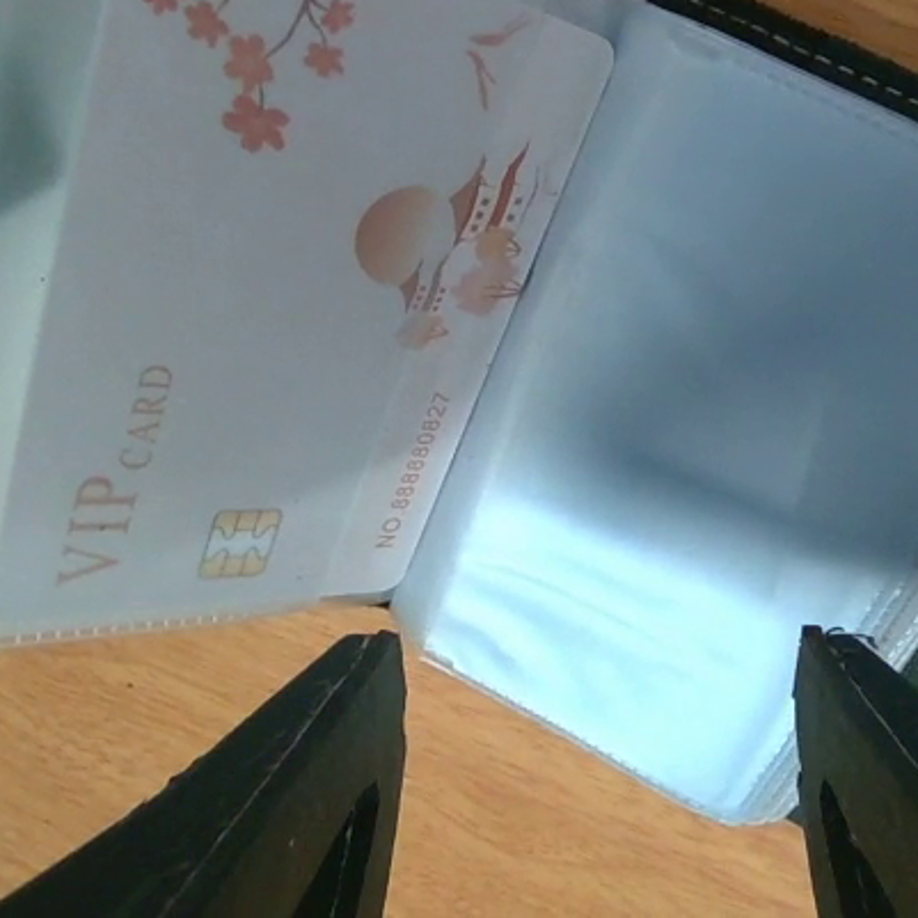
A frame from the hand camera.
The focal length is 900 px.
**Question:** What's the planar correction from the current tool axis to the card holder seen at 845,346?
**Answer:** right 3.0 centimeters, then up 2.6 centimeters

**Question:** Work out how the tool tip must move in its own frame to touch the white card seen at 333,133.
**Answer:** left 2.7 centimeters, then up 5.3 centimeters, then forward 1.9 centimeters

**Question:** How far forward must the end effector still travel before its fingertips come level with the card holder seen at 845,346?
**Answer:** 2.8 centimeters

